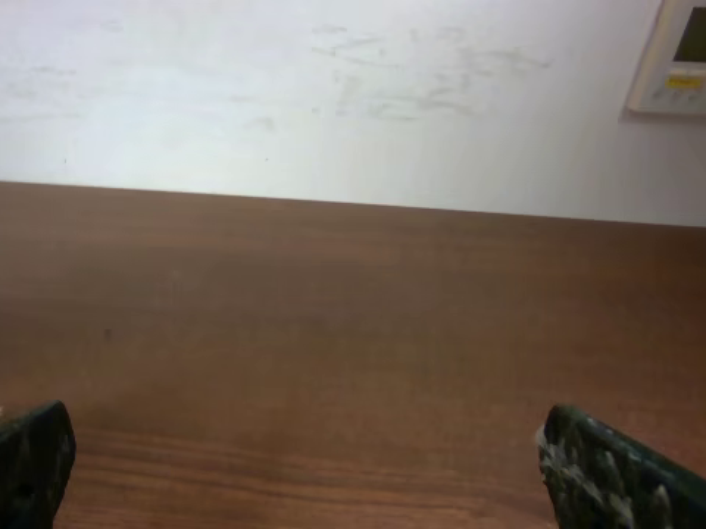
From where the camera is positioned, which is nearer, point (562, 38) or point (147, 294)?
point (147, 294)

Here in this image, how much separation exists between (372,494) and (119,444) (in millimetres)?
154

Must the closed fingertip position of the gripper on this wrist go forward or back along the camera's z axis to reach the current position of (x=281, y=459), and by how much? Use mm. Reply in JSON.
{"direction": "forward", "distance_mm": 190}

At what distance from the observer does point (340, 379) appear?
0.35 m

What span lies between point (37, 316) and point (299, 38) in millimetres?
388

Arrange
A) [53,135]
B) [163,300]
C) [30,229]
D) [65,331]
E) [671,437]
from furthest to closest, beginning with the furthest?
[53,135]
[30,229]
[163,300]
[65,331]
[671,437]

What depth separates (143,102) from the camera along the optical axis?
553 mm

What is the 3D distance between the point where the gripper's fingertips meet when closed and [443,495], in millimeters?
215

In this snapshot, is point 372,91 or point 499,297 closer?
point 499,297

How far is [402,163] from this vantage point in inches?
23.62

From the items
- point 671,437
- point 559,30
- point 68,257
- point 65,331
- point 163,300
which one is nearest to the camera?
point 671,437

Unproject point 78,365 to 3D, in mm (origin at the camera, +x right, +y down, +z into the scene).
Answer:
(-200, 74, 330)

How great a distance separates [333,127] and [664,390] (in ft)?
1.36

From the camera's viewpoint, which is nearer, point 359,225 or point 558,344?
point 558,344

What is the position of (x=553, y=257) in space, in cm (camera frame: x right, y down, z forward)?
(21.8, -0.7, 54.4)

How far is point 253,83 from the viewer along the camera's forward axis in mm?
546

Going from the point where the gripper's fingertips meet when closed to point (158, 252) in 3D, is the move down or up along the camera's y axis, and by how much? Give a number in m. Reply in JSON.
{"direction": "up", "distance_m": 0.047}

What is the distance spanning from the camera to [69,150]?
0.58 m

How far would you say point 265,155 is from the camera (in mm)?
590

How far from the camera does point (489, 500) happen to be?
278 mm

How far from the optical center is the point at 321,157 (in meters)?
0.59

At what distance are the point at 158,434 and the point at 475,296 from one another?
0.30m

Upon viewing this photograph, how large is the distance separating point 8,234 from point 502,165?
22.62 inches

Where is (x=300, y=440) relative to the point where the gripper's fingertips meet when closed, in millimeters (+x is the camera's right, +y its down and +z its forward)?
(-24, 76, 203)

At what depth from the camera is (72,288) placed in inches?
16.11

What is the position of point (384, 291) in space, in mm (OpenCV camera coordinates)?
(28, 25, 454)

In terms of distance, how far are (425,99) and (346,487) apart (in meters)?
0.44
